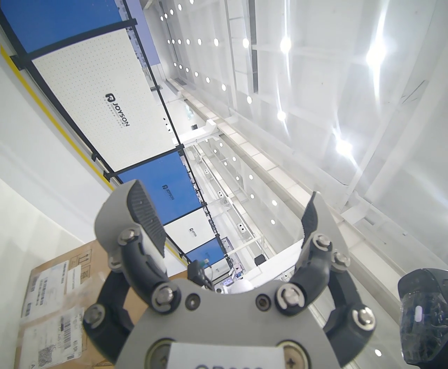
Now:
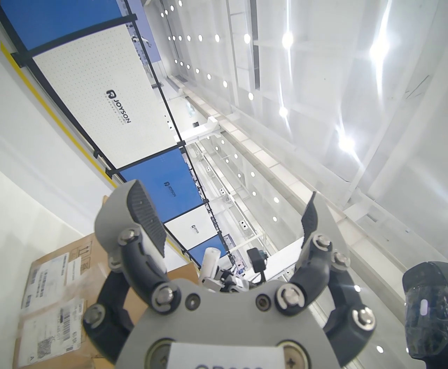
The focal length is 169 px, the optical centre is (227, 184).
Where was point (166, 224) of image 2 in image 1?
[164, 227]
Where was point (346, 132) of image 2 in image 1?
[343, 136]
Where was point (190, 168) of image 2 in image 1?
[188, 171]
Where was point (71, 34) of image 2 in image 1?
[71, 37]
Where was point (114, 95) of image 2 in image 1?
[113, 99]
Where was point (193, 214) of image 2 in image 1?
[191, 217]
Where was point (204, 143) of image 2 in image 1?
[203, 146]
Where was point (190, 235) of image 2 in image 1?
[188, 238]
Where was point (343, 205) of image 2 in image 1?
[340, 208]
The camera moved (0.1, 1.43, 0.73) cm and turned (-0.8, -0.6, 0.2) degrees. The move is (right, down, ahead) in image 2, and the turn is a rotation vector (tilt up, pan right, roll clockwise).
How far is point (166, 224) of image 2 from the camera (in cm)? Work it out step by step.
Same point in image 1: (164, 227)
Lens distortion: small
Without the rotation = (164, 227) rotated by (0.8, 0.6, -0.2) degrees = (166, 225)
Parallax in y = 225 - 224 = 1 px, too small to triangulate
Estimated depth ~ 359.6 cm
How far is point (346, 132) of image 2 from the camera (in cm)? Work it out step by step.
Same point in image 1: (343, 136)
Lens distortion: small
Without the rotation = (343, 136) rotated by (0.8, 0.6, -0.2) degrees = (346, 133)
Parallax in y = 133 - 132 = 1 px, too small to triangulate
Estimated depth ~ 428.4 cm
